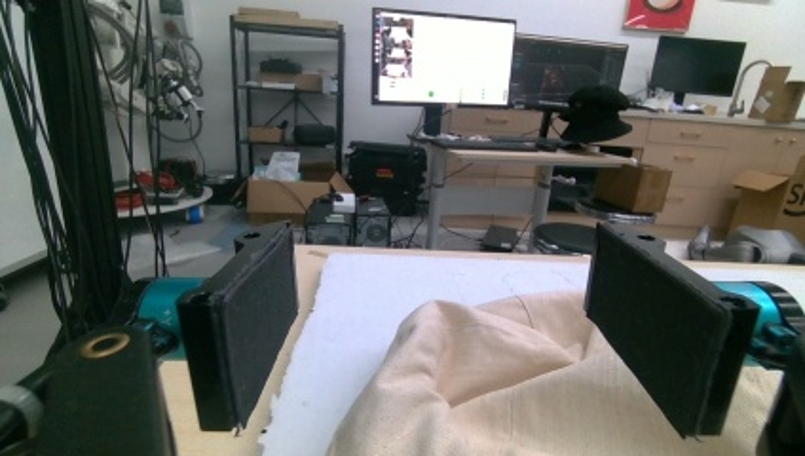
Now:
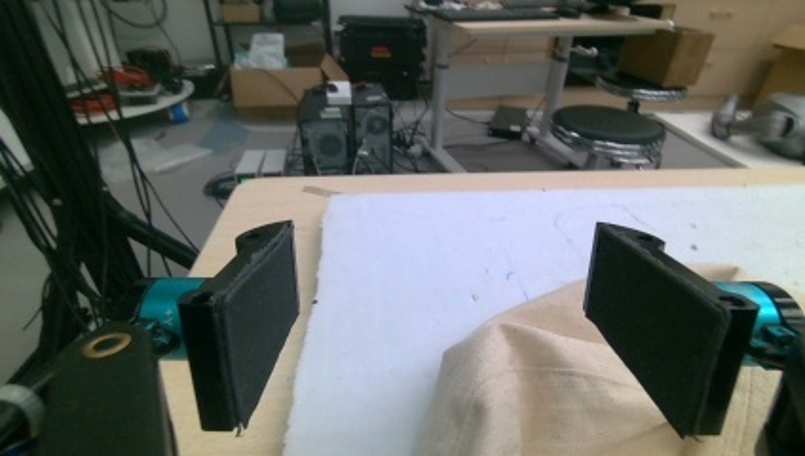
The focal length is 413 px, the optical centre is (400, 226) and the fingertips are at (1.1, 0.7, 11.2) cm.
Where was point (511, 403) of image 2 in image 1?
[433, 343]
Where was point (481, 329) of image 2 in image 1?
[422, 305]
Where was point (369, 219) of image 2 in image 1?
[358, 269]
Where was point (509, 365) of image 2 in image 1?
[437, 319]
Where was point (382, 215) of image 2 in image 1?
[368, 267]
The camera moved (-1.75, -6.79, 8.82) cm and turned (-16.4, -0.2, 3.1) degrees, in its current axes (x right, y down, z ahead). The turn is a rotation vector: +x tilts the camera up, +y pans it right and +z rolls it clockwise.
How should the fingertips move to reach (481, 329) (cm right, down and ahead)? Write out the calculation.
Same point in image 1: (422, 305)
Lens distortion: small
Without the rotation = (422, 305) rotated by (16.4, 0.2, -3.1) degrees = (424, 184)
Disparity in y = 184 - 329 = -145 px
Pixels from centre = 184 - 226 = -42 px
Depth = (focal length · move down - pixels from centre · move ahead) / disparity = (413 · (-6.79) - (-42) · 8.82) / (-145) = (-2804.27 - (-370.44)) / (-145) = -2433.83 / (-145) = 16.8 cm
Right of the camera = (x - centre x) · depth / focal length = (481 - 400) · 16.8 / 413 = 3.3 cm
Down from the camera = (y - centre y) · depth / focal length = (329 - 226) · 16.8 / 413 = 4.2 cm
From the fingertips = (right, down, depth) - fingertips = (3.3, 4.2, 16.8) - (1.1, 0.7, 11.2) = (2.2, 3.5, 5.6) cm
Between the fingers? no
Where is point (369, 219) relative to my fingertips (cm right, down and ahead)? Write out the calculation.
Same point in image 1: (358, 269)
Lens distortion: small
Without the rotation = (358, 269) rotated by (16.4, 0.2, -3.1) degrees = (358, 152)
Disparity in y = 152 - 219 = -67 px
Pixels from centre = 152 - 226 = -74 px
Depth = (focal length · move down - pixels from centre · move ahead) / disparity = (413 · (-6.79) - (-74) · 8.82) / (-67) = (-2804.27 - (-652.68)) / (-67) = -2151.59 / (-67) = 32.1 cm
Right of the camera = (x - centre x) · depth / focal length = (369 - 400) · 32.1 / 413 = -2.4 cm
Down from the camera = (y - centre y) · depth / focal length = (219 - 226) · 32.1 / 413 = -0.5 cm
From the fingertips = (right, down, depth) - fingertips = (-2.4, -0.5, 32.1) - (1.1, 0.7, 11.2) = (-3.5, -1.2, 20.9) cm
Between the fingers? no
